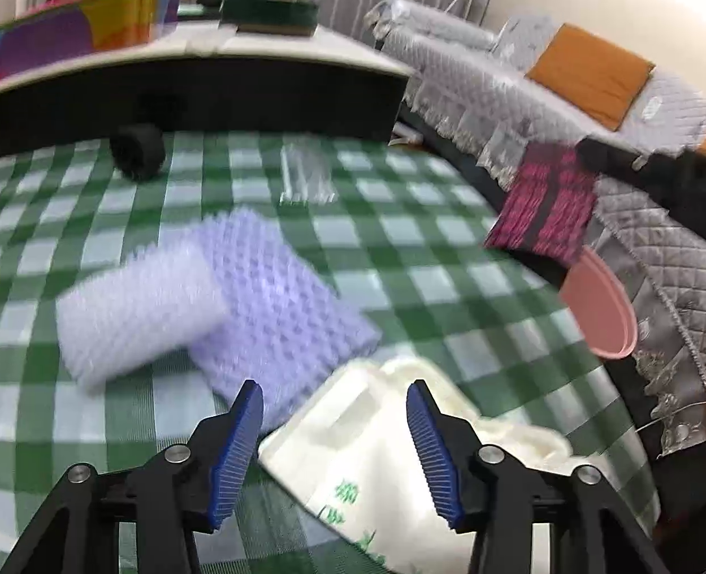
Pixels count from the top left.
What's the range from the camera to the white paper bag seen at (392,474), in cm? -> 13.9
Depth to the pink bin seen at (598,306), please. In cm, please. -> 44.0
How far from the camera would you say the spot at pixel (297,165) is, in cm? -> 32.1
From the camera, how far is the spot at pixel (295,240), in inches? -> 9.7
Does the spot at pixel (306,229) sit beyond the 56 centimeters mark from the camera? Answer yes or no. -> No
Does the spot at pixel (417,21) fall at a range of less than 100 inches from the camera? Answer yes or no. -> Yes
